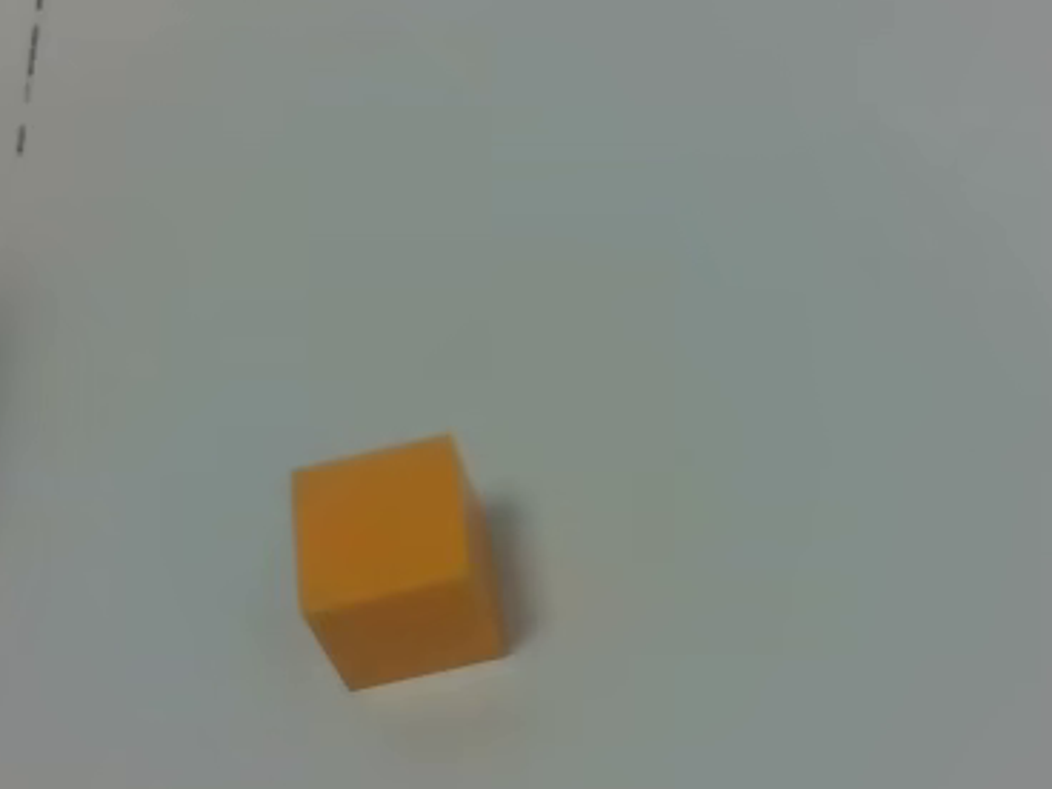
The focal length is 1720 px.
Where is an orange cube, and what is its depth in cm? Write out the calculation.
Position in the image: (393, 561)
Opposite edges: (367, 455), (416, 676)
Apparent size = √((416 - 367)² + (676 - 455)²) = 226 px
Physical size ≈ 5.3 cm
Depth = focal length · physical size / apparent size = 1720 · 5.3 / 226 = 40.3 cm
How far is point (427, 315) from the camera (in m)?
0.48
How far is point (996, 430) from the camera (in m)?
0.42
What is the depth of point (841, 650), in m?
0.39
